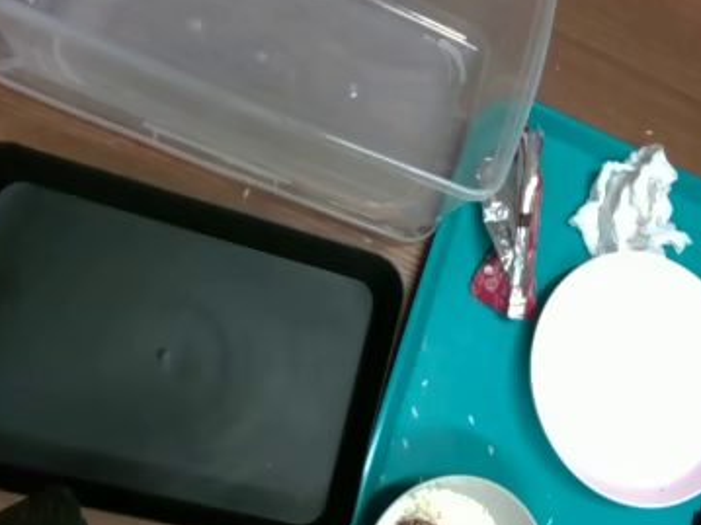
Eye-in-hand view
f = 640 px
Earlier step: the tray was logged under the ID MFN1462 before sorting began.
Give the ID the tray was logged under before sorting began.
The tray was logged under the ID MFN1462.
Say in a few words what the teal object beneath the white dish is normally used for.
Carrying food and dishes
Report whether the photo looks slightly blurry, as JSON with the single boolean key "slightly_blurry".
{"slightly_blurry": true}
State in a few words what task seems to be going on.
Clearing up after a meal
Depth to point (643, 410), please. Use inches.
18.1
